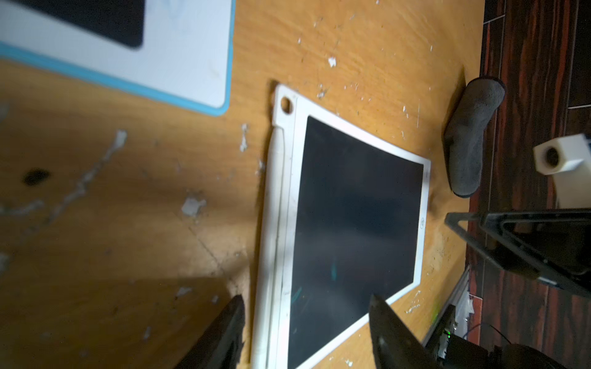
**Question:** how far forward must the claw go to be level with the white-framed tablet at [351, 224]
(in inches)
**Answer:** 2.7 in forward.

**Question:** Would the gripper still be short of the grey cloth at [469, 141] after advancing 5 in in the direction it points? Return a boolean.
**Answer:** true

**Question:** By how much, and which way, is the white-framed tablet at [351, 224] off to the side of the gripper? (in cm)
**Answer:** 3.8 cm right, more or less.

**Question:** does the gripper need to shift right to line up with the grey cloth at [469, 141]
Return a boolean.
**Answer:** true

